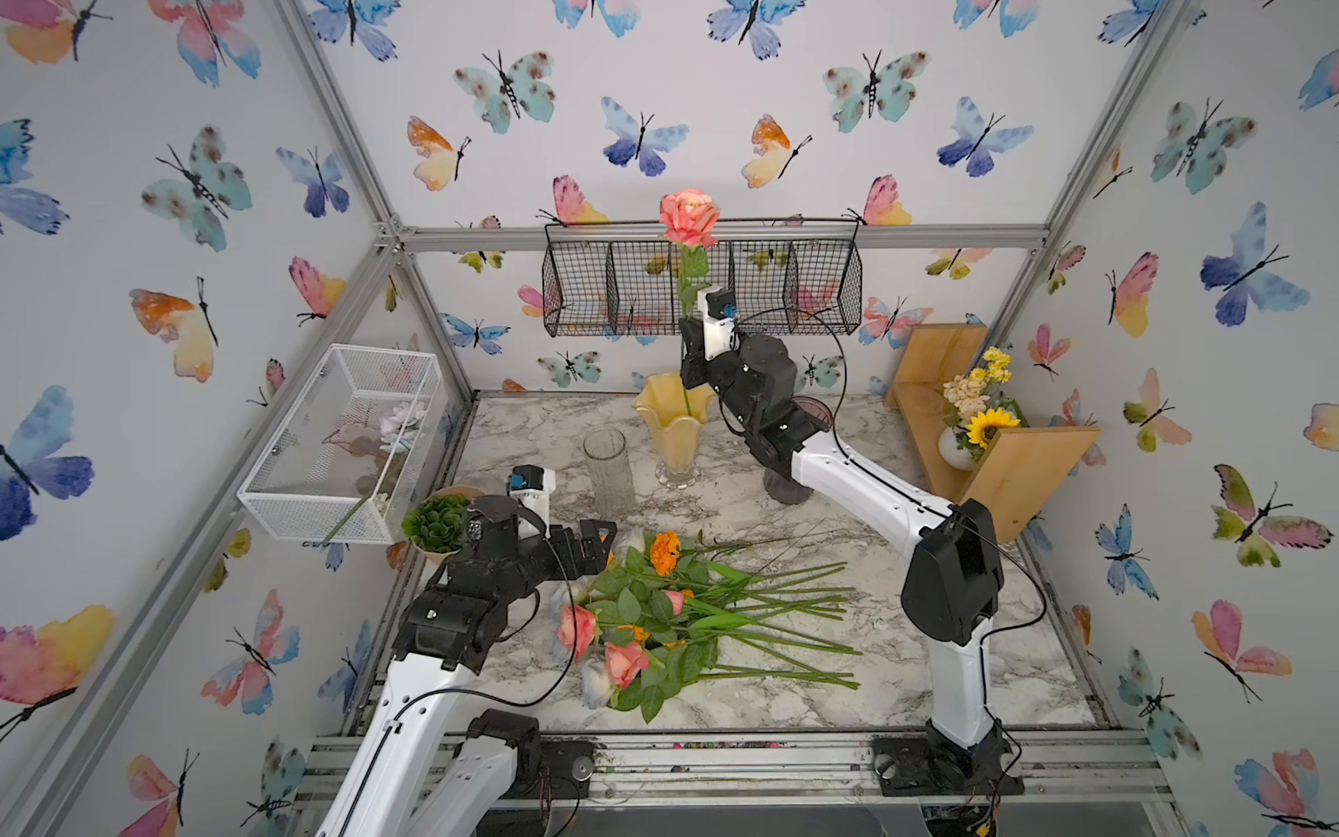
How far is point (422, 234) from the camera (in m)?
0.952
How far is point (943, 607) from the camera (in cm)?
51.0
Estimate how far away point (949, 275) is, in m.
1.041
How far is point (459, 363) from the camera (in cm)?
119.8
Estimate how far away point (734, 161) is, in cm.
88.6
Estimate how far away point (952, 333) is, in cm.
105.5
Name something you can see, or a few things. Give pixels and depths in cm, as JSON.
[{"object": "orange marigold flower", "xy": [665, 548], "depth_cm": 88.0}, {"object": "pink rose", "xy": [579, 623], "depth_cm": 76.6}, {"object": "sunflower bouquet in white vase", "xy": [974, 419], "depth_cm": 83.8}, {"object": "clear glass vase", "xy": [605, 448], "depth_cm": 95.5}]
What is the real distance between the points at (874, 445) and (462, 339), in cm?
93.4
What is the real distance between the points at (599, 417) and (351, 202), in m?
0.588
